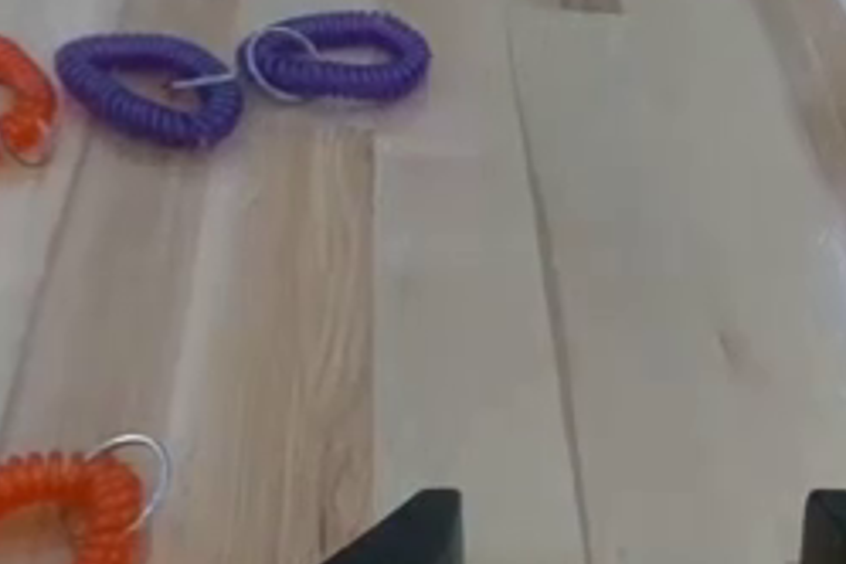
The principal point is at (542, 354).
Prompt: Report the vector from the camera to the purple coil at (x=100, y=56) as three numbers in millimetres, with axes x right, y down, z forward.
Response: -130, -87, 322

